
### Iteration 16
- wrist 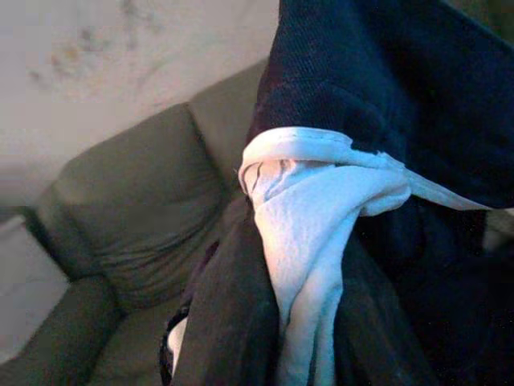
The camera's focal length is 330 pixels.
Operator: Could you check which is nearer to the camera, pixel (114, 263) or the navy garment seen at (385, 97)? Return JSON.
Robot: {"value": "navy garment seen at (385, 97)"}
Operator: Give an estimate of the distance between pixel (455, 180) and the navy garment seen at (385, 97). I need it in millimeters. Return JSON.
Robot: {"value_mm": 42}
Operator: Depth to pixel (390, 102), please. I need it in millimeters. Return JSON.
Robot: {"value_mm": 93}

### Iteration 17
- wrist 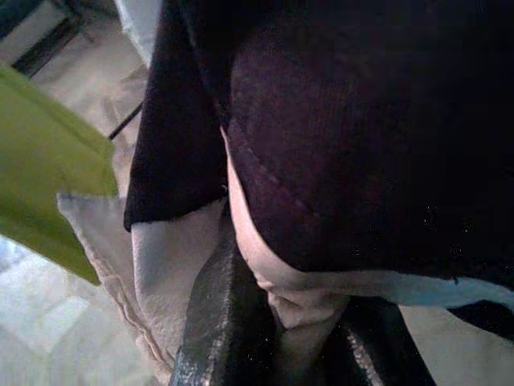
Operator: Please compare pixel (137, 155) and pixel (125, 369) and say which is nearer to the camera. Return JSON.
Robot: {"value": "pixel (137, 155)"}

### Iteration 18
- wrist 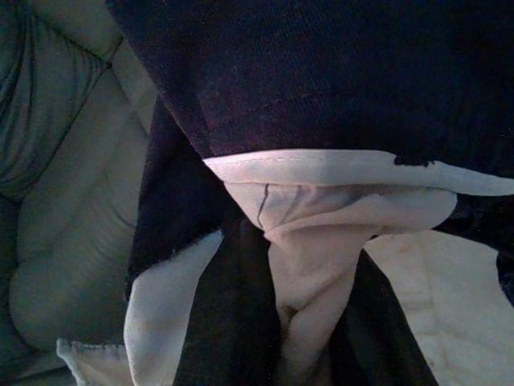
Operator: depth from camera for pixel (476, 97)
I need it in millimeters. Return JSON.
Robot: {"value_mm": 62}
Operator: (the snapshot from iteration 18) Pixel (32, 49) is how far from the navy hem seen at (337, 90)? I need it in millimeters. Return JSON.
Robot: {"value_mm": 1032}
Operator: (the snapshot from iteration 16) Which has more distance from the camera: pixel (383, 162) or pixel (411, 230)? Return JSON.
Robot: {"value": "pixel (411, 230)"}
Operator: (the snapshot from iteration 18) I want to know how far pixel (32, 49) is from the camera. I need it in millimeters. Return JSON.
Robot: {"value_mm": 827}
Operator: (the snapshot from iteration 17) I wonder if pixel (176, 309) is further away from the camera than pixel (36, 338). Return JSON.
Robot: {"value": false}
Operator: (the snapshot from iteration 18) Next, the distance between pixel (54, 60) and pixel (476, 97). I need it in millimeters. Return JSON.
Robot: {"value_mm": 1016}
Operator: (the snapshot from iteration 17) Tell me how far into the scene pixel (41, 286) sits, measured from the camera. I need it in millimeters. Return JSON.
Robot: {"value_mm": 955}
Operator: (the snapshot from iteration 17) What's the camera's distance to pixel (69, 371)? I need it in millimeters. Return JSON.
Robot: {"value_mm": 827}
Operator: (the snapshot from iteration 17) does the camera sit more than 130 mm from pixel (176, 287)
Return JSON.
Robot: {"value": false}
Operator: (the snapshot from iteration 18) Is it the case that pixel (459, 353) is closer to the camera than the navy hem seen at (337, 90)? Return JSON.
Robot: {"value": false}
